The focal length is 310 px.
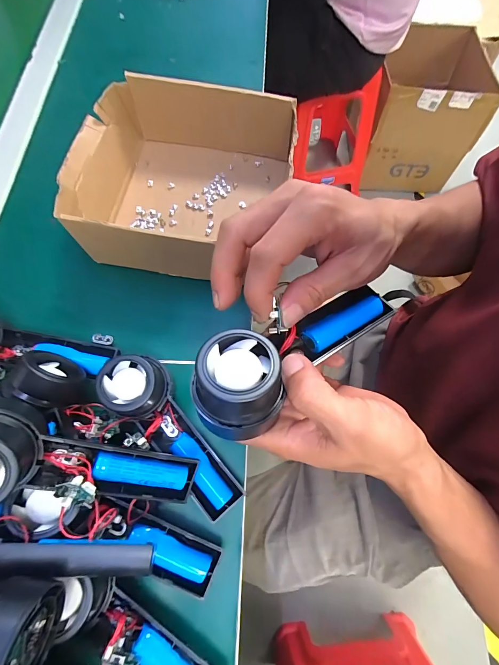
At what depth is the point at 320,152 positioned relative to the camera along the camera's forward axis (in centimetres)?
138.2

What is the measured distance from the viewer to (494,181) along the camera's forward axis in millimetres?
287

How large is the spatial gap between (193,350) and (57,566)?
0.195 m

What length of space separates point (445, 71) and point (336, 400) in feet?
4.708

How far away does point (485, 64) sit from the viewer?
109.1 cm

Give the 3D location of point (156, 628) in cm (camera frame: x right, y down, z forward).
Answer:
(-6.9, 22.2, 22.8)

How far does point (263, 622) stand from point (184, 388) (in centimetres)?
89.6

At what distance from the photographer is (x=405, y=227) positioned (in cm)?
22.7

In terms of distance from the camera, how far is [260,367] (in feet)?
0.614

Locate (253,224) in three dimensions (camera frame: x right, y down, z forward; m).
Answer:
(0.003, -0.065, 0.196)

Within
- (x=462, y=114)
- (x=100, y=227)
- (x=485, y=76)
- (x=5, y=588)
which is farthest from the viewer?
(x=485, y=76)

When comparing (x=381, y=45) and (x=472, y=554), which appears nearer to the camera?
(x=472, y=554)

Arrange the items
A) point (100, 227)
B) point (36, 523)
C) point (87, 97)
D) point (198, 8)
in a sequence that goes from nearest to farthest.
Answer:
point (36, 523) → point (100, 227) → point (87, 97) → point (198, 8)

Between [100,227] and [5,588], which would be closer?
[5,588]

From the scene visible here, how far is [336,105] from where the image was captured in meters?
1.199

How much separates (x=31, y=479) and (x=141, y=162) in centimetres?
36.9

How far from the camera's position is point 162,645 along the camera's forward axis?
0.224 metres

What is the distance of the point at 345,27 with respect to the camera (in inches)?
29.76

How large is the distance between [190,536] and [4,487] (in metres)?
0.137

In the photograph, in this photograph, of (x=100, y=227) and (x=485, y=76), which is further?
(x=485, y=76)

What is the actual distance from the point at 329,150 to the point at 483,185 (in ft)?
4.116

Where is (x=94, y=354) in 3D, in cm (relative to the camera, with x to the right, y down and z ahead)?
(-14.8, 2.3, 31.5)

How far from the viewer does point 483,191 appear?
0.298 metres
